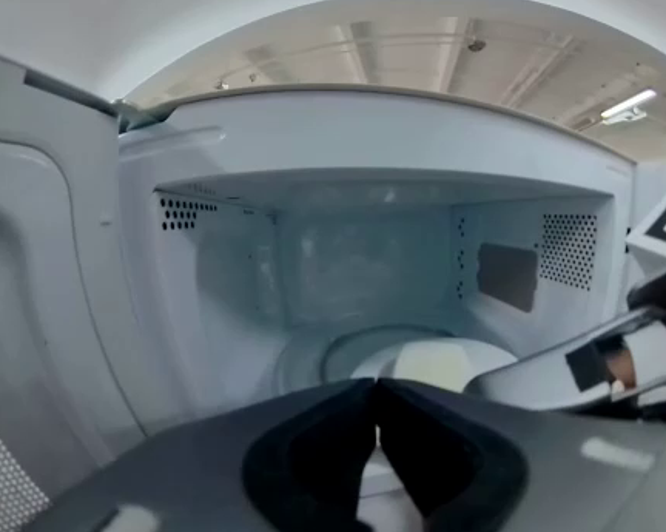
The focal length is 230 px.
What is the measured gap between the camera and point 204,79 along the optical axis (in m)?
2.26

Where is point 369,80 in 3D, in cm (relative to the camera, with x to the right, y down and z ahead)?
(45.6, -278.1, 290.7)

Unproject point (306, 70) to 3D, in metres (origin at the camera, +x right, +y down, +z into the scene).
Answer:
(-0.458, -2.686, 2.668)

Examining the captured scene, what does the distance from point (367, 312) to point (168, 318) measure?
316mm

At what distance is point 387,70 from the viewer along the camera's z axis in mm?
2672

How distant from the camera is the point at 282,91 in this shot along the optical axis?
0.08 metres

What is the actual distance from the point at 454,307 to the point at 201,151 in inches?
15.20

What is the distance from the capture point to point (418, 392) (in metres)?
0.08

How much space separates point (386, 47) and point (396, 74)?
1.997 feet

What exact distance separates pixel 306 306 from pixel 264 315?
0.296 ft

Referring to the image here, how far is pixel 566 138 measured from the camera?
0.08 m

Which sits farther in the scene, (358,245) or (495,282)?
(358,245)

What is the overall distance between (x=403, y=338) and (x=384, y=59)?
141.79 inches

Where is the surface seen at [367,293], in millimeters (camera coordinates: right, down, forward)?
(56, 45, 371)

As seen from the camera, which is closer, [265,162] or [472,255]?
[265,162]

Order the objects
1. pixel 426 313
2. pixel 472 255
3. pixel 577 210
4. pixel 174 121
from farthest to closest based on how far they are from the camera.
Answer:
pixel 426 313 > pixel 472 255 > pixel 577 210 > pixel 174 121

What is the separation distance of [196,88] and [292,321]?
346.1 cm

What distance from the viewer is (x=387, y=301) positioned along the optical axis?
0.37 m

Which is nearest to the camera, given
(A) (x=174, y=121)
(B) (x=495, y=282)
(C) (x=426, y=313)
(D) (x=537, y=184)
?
(A) (x=174, y=121)

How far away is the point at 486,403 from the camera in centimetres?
6.5

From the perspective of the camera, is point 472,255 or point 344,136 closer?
point 344,136

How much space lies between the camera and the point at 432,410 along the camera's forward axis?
0.07 m

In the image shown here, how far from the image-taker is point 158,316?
87 millimetres
